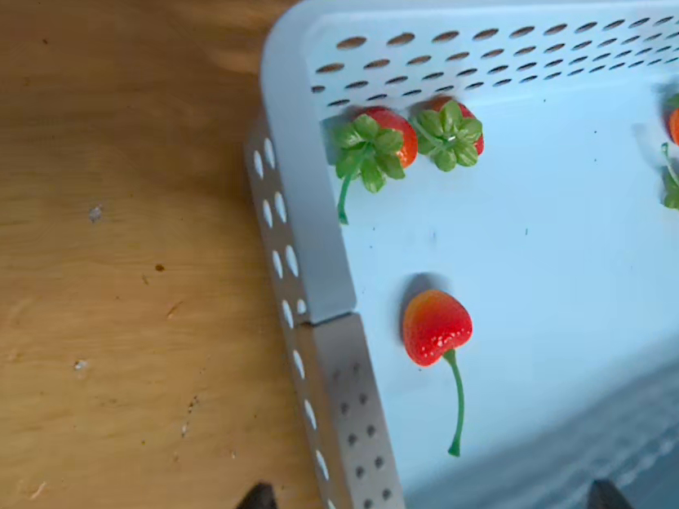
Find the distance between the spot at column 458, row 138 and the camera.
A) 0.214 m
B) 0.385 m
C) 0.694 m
A
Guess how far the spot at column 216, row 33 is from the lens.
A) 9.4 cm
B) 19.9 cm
B
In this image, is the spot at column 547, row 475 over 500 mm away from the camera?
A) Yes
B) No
B
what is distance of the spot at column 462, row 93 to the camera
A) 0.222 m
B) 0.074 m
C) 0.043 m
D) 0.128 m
A
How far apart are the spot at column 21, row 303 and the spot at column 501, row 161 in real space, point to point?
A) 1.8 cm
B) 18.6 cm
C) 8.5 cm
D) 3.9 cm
B
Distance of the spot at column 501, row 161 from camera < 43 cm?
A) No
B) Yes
B
